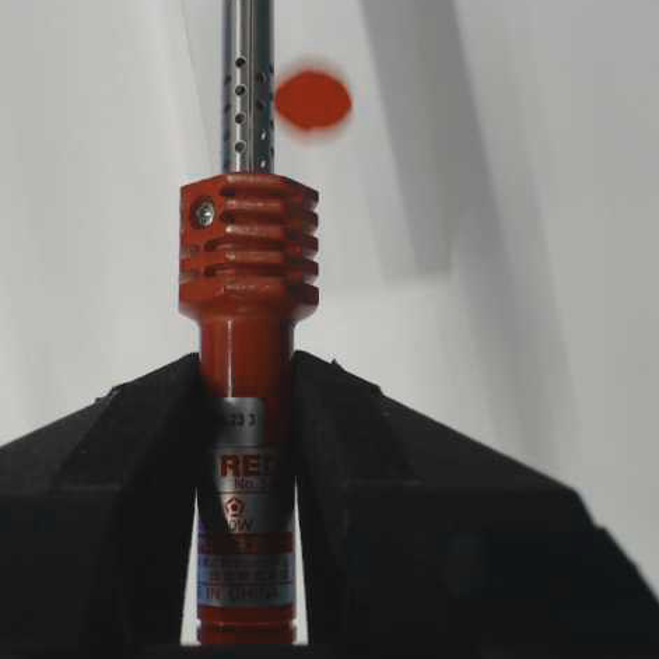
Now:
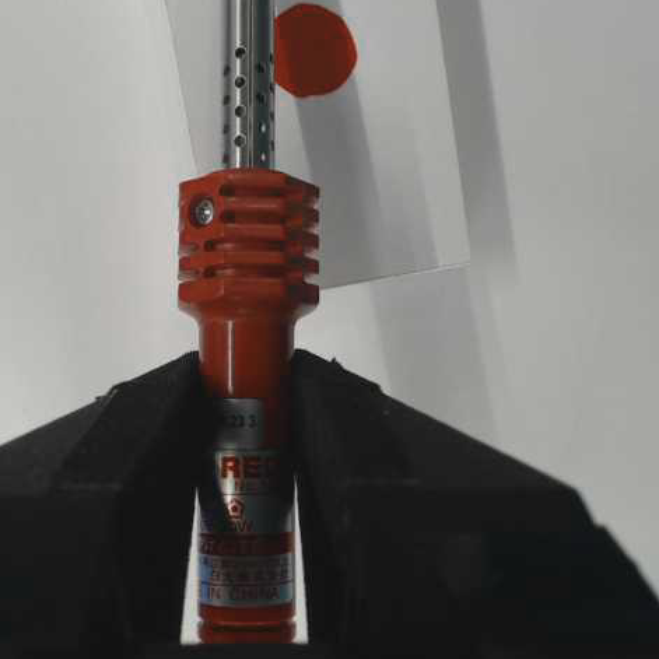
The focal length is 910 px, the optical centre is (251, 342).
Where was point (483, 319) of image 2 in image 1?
[467, 318]
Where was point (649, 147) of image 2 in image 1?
[610, 167]
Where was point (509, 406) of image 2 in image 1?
[492, 394]
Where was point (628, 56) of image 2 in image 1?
[590, 89]
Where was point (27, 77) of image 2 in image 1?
[70, 112]
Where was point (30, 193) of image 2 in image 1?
[72, 212]
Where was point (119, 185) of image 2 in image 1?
[150, 204]
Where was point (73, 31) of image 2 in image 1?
[110, 72]
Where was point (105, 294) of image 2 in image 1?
[138, 299]
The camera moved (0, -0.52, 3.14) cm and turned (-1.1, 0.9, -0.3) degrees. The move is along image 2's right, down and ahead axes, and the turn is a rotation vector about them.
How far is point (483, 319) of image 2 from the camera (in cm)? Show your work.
In image 1: (467, 318)
Lens distortion: small
Corrected for the turn = (467, 318) rotated by (1.1, -0.9, 0.3) degrees = (452, 302)
Parallax in x = 452 - 483 = -31 px
Pixels from centre = 452 - 251 = 201 px
Depth = (focal length · move right - pixels from centre · move ahead) / parallax = (910 · 0 - 201 · 3.14) / (-31) = (0 - 631.14) / (-31) = -631.14 / (-31) = 20.4 cm
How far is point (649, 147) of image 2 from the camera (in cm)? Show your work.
In image 1: (610, 167)
Lens distortion: small
Corrected for the turn = (610, 167) rotated by (1.1, -0.9, 0.3) degrees = (596, 152)
Parallax in x = 596 - 649 = -53 px
Pixels from centre = 596 - 251 = 345 px
Depth = (focal length · move right - pixels from centre · move ahead) / parallax = (910 · 0 - 345 · 3.14) / (-53) = (0 - 1083.3) / (-53) = -1083.3 / (-53) = 20.4 cm
